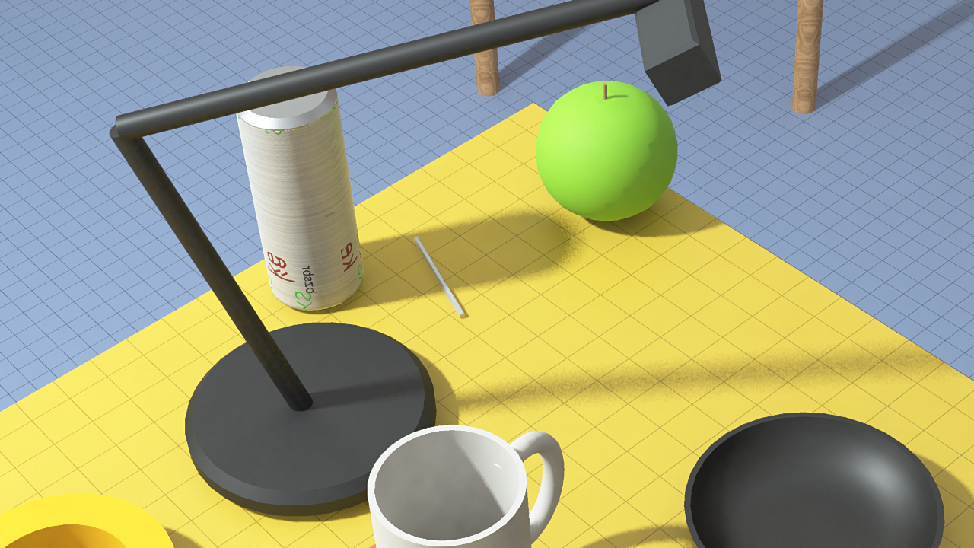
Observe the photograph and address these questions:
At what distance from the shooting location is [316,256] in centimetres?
96.7

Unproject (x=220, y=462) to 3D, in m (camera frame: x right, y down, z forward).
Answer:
(-0.133, 0.094, 0.894)

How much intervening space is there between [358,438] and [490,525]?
0.342ft

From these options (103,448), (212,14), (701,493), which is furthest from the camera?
(212,14)

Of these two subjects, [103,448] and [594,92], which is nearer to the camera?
[103,448]

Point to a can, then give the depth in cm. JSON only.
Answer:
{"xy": [303, 198], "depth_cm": 93.9}

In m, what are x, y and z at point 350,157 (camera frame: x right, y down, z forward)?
(-0.160, -0.136, 2.112)

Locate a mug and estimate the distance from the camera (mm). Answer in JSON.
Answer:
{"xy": [462, 489], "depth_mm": 816}

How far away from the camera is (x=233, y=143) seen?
7.044 ft

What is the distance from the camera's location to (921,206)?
6.502ft

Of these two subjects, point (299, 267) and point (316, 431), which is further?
point (299, 267)

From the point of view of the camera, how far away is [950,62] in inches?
85.60

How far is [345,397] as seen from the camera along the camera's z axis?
922 millimetres

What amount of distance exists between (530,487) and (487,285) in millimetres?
152

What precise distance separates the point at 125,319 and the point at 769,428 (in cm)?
117.1

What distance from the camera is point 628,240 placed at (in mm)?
1026

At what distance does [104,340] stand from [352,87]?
49.4cm

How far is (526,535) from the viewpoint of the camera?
30.54 inches

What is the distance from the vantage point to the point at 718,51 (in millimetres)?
2222
